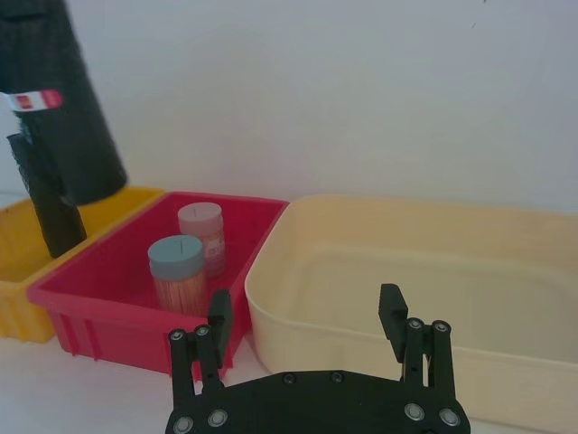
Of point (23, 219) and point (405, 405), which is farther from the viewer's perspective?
point (23, 219)

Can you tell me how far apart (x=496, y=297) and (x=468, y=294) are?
0.092 feet

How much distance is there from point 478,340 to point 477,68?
0.295 meters

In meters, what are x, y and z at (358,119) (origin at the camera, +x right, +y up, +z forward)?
(0.090, 0.129, 0.468)

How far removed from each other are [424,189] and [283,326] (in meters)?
0.319

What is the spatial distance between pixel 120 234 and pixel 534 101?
0.492 metres

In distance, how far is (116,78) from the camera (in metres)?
0.551

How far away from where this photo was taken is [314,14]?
42.5cm

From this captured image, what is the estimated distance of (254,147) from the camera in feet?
1.755

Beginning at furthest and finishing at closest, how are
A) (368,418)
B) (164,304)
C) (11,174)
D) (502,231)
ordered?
(11,174)
(502,231)
(164,304)
(368,418)

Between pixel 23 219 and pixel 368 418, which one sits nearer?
pixel 368 418

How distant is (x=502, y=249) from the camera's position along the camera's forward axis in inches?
16.69

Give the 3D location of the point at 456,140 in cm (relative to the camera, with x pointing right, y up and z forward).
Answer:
(20.7, 9.6, 44.2)

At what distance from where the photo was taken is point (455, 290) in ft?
1.310

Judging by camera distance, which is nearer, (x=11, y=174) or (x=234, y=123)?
(x=234, y=123)

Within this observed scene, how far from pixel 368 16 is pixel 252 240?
12.19 inches

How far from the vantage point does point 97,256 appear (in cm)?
36.7

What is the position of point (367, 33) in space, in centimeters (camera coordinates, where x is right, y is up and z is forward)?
(9.0, 21.8, 41.7)

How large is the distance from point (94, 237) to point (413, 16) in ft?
1.407

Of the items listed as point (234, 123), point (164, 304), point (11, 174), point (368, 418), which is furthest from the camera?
point (11, 174)

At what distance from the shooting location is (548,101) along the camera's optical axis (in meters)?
0.392

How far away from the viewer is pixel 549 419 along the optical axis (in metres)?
0.243

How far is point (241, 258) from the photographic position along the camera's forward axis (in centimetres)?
46.3
